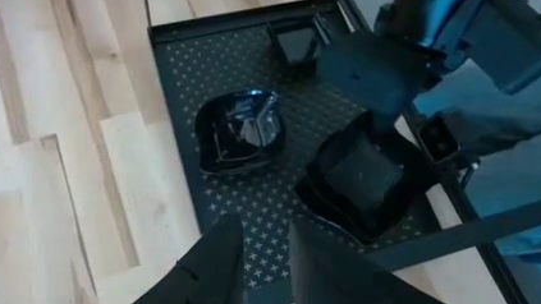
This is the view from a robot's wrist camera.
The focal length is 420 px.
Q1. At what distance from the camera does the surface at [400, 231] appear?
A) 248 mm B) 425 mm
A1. B

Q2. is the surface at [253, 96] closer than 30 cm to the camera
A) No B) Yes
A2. A

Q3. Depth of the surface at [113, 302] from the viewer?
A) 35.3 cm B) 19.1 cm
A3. A

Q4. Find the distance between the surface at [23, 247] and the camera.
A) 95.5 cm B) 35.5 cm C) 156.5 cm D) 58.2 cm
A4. B

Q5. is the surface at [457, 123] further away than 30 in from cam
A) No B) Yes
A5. A

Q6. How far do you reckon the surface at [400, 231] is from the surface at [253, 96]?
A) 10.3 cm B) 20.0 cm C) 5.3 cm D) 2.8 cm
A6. B

